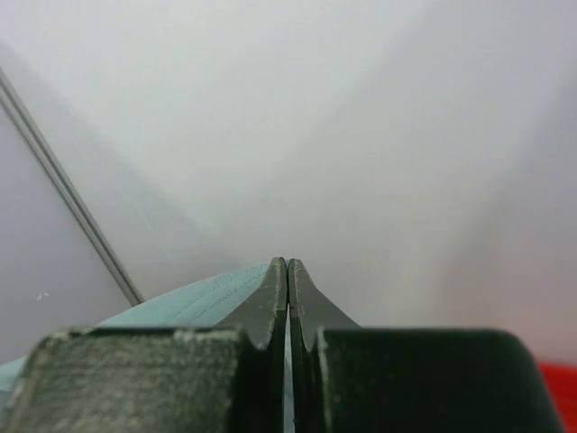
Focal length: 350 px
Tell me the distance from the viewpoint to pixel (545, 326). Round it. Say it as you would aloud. twenty-four inches
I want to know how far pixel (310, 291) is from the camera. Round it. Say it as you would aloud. four inches
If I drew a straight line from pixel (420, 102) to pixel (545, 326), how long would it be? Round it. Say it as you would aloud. eighteen inches
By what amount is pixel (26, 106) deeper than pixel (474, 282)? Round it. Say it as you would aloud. seven inches
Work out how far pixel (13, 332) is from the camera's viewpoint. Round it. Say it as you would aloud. thirty-two inches
